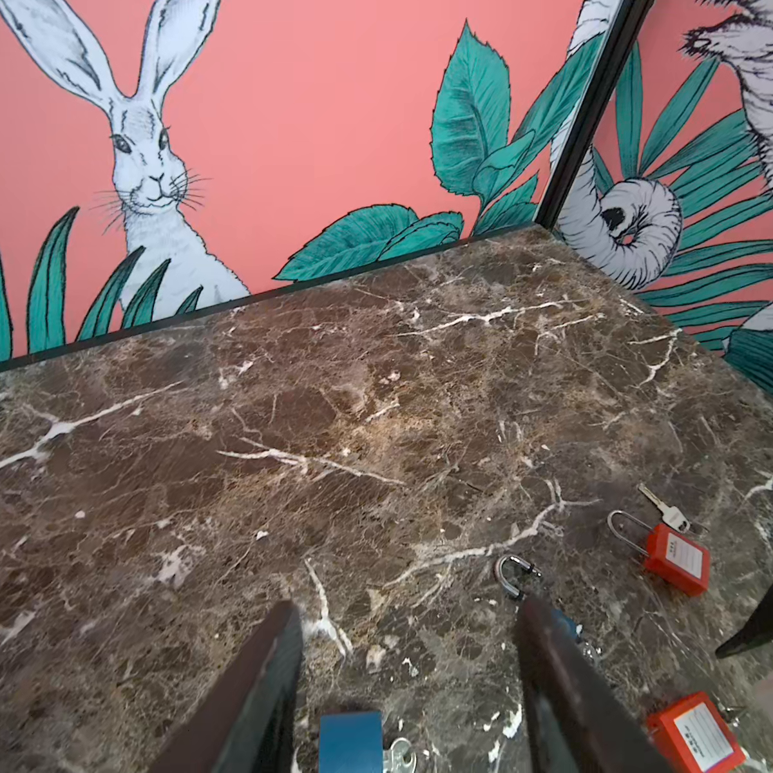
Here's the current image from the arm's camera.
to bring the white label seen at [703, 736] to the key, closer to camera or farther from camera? farther
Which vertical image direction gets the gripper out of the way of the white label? up
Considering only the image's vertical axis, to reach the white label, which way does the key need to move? down
